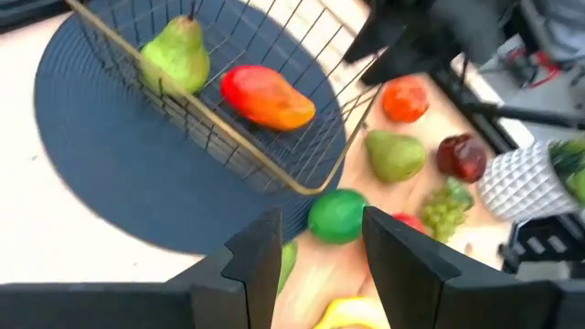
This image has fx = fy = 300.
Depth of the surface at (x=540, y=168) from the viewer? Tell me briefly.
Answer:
The surface at (x=540, y=168) has a depth from the camera of 489 mm.
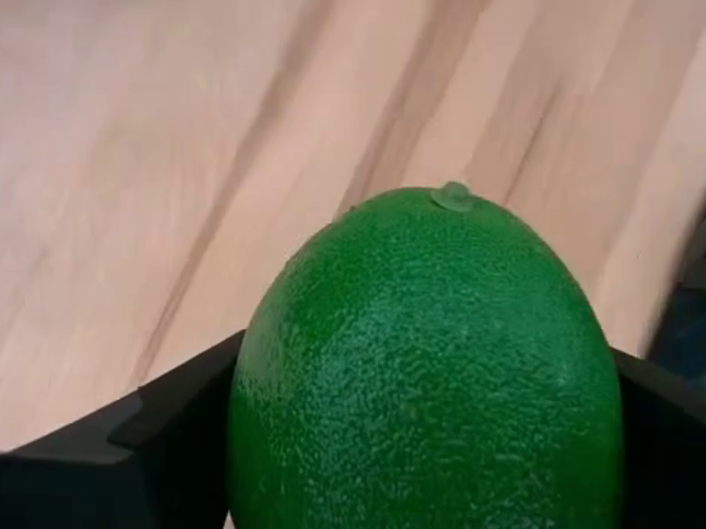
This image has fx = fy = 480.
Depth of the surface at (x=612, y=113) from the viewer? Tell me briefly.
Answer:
The surface at (x=612, y=113) has a depth from the camera of 233 mm.
